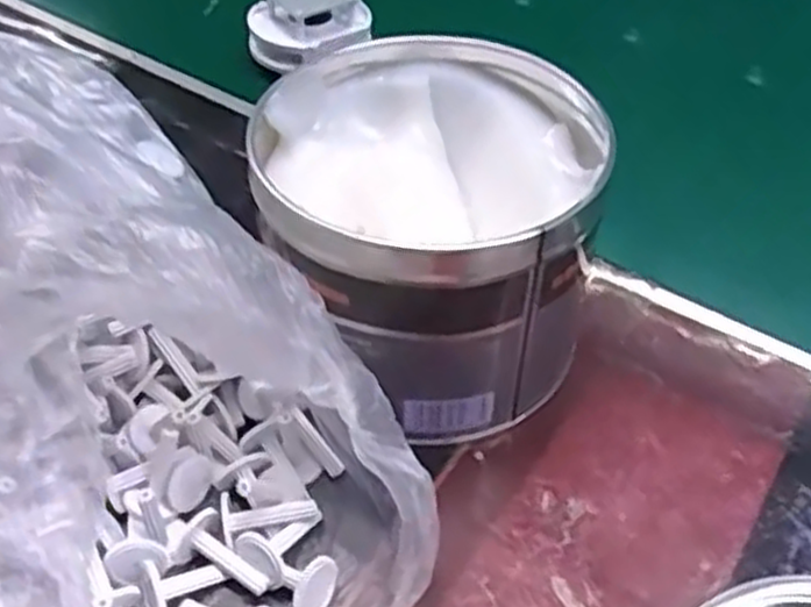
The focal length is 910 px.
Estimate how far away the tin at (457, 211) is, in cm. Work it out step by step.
Endpoints: (429, 35), (429, 445)
True size ≈ 16.1 cm
Size in pixels = 445 − 35 = 410 px
Depth = focal length × true size ÷ size in pixels = 910 × 16.1 ÷ 410 = 35.7 cm
